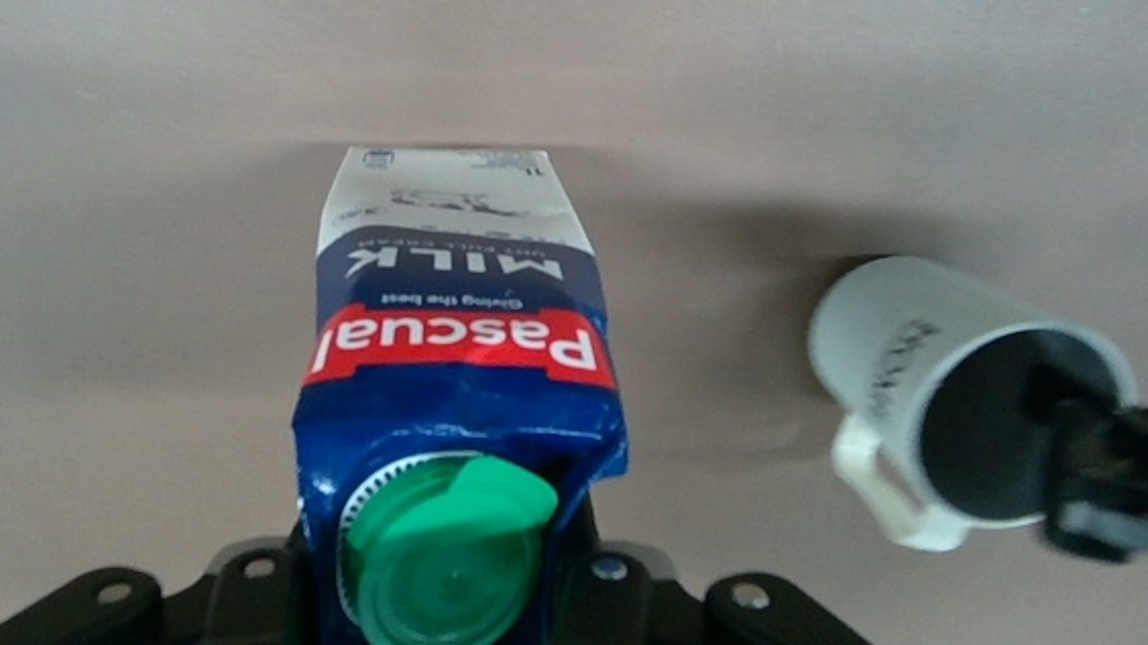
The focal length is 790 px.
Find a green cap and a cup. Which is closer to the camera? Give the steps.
Green cap: pixel (444, 544), depth ≈ 11.4 cm
Cup: pixel (941, 367), depth ≈ 27.7 cm
Depths: 11.4 < 27.7
Closer to the camera: green cap
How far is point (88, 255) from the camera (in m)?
0.364
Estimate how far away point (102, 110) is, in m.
0.346
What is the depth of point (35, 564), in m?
0.408
